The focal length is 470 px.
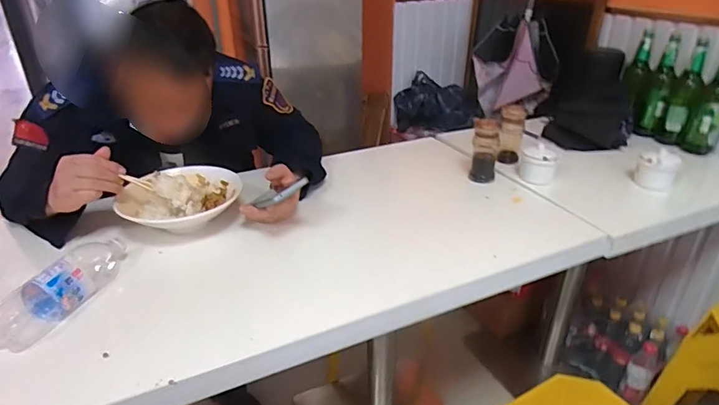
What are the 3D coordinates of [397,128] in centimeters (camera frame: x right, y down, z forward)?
(16.7, -32.4, 202.5)

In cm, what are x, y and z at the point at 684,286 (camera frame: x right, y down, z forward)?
(86.8, 22.6, 124.6)

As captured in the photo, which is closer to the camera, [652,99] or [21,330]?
[21,330]

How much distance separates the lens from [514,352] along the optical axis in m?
1.579

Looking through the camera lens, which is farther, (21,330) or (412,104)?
(412,104)

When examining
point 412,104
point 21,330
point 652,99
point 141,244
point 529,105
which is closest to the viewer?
point 21,330

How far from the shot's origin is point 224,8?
6.900ft

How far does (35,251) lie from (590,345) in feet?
4.942

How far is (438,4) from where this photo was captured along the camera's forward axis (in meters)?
2.015

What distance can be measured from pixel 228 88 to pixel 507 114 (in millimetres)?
682

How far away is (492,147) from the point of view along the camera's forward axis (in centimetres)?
107.0

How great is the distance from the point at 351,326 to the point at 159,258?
15.16 inches

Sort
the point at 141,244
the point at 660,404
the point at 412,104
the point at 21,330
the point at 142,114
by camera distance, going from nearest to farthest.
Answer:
the point at 21,330
the point at 141,244
the point at 142,114
the point at 660,404
the point at 412,104

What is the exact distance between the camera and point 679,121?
1286mm

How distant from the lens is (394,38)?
1945 millimetres

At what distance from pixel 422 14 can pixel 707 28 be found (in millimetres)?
1045

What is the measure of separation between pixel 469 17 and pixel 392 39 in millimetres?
415

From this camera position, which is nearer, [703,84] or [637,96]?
[703,84]

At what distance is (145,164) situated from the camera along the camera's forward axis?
3.510 ft

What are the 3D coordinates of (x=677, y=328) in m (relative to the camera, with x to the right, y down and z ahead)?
(0.846, 0.336, 1.240)

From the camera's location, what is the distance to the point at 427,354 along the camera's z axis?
5.388ft

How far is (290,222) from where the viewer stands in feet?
3.049

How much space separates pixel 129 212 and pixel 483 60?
1399 mm
